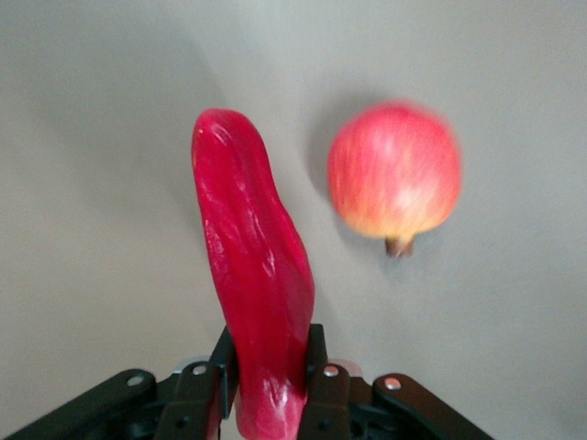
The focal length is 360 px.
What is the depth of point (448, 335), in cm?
26.2
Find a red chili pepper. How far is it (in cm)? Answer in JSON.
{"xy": [261, 274], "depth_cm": 12.4}
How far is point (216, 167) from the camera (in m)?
0.120
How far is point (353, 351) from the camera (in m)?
0.267
